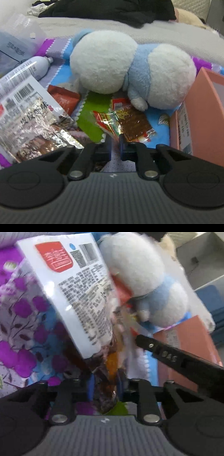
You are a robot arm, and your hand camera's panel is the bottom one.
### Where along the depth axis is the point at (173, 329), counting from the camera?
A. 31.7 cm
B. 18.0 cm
A

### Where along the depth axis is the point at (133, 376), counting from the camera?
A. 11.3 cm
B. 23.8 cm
B

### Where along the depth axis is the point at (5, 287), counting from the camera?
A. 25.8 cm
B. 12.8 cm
B

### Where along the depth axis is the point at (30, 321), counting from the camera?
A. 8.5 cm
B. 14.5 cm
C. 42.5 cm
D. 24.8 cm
B

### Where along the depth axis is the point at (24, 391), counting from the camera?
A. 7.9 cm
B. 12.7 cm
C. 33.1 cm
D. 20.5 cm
A

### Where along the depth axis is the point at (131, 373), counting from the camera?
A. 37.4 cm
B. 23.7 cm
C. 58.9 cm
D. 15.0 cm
B

